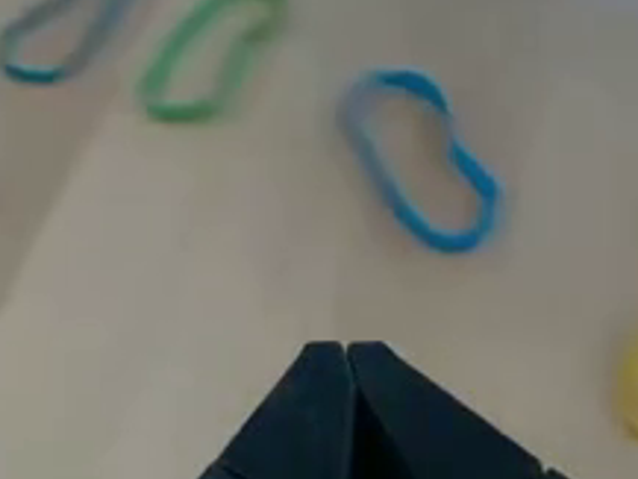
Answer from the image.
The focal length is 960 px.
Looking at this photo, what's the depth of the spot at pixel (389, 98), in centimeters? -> The spot at pixel (389, 98) sits about 33.1 centimeters away.
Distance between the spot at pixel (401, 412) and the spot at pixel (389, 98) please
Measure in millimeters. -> That's roughly 252 millimeters.
